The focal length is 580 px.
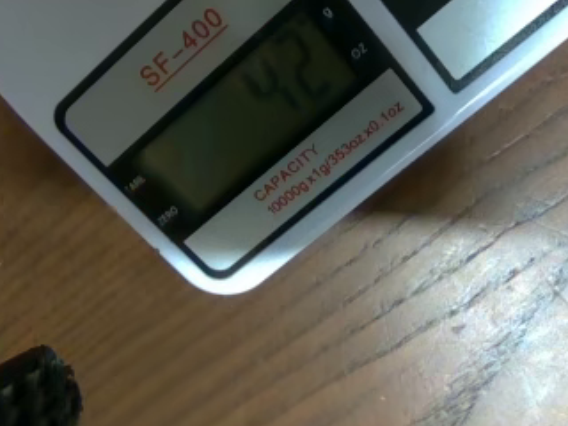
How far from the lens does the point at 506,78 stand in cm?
12.4

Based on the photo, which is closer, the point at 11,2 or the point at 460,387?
the point at 11,2

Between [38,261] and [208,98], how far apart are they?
2.98 inches

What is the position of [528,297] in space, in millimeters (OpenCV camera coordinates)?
(66, 23, 151)

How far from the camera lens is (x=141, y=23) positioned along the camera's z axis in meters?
0.13

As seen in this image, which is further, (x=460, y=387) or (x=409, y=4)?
(x=460, y=387)

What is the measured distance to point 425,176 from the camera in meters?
0.15

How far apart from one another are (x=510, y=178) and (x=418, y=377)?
6.2 centimetres

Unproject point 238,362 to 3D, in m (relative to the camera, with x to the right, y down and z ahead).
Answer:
(-0.012, 0.043, 0.169)

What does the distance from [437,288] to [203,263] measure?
0.204 ft

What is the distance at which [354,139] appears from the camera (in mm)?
131

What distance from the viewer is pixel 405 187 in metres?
0.15

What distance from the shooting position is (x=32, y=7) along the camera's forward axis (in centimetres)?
12.8

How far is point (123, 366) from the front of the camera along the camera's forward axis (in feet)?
0.57

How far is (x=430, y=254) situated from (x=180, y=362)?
7.8cm

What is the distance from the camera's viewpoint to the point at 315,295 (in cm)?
16.0

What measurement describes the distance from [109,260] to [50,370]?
69 millimetres

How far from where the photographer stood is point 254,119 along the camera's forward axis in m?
0.13

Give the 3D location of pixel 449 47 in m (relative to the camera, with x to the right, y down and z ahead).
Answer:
(0.037, -0.037, 0.122)

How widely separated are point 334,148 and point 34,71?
6.8 centimetres

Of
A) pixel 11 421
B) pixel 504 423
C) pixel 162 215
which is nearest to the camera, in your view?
pixel 11 421

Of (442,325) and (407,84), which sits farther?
(442,325)

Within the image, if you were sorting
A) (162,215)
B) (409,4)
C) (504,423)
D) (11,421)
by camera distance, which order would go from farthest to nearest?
(504,423) → (162,215) → (409,4) → (11,421)
